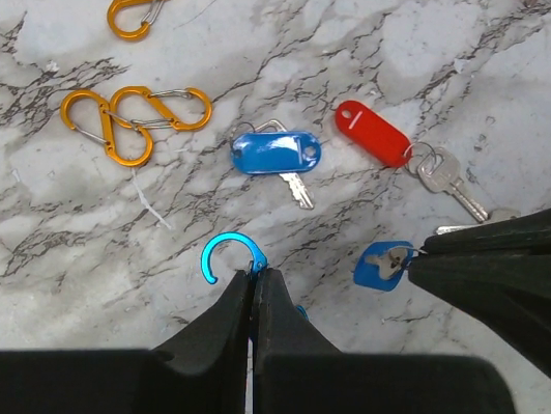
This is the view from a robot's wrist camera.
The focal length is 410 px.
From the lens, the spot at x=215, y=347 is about 8 centimeters away.
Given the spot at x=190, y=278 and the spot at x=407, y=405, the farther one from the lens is the spot at x=190, y=278.
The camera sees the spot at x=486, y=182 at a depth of 23 centimeters.
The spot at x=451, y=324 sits 22 centimeters from the camera.
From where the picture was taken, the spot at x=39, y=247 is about 20 centimeters away.
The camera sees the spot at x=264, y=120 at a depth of 22 centimeters.
